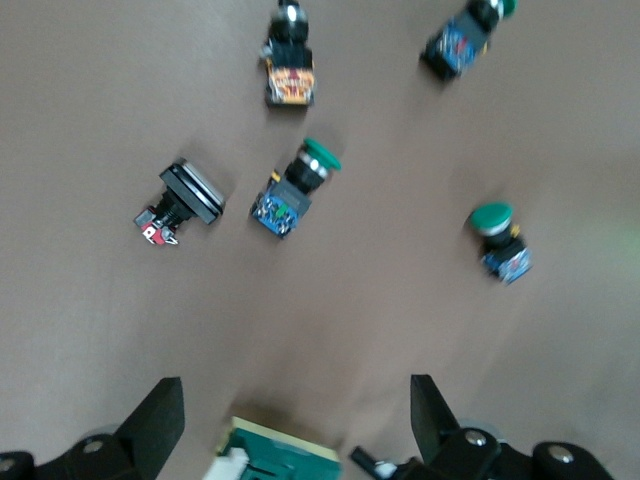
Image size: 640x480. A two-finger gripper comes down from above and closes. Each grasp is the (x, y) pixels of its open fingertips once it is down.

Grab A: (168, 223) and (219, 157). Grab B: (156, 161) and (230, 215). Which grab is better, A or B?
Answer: B

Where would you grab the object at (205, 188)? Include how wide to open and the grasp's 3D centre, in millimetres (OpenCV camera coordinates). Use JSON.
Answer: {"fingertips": [[134, 167], [231, 234]], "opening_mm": 88, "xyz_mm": [-107, -31, 302]}

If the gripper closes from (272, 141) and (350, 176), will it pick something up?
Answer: Yes

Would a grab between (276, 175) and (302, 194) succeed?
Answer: No

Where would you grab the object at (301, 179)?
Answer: [[260, 163], [316, 205]]

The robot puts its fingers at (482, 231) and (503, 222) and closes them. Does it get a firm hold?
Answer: No

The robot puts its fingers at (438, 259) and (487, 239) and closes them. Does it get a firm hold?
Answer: No

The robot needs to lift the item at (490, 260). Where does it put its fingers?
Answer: [[472, 255], [522, 222]]

